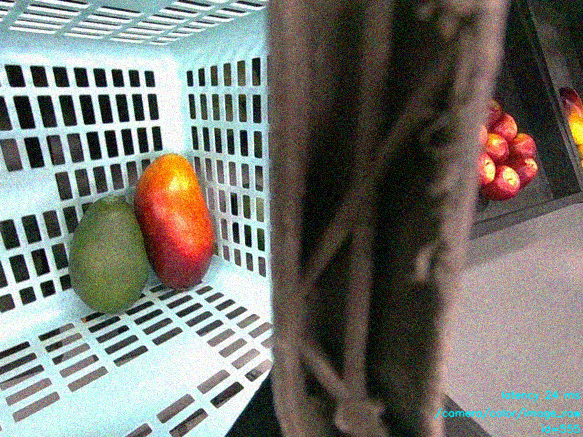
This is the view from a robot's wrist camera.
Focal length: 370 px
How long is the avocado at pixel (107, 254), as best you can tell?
roughly 86 millimeters
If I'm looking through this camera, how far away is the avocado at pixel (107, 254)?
roughly 263 millimeters
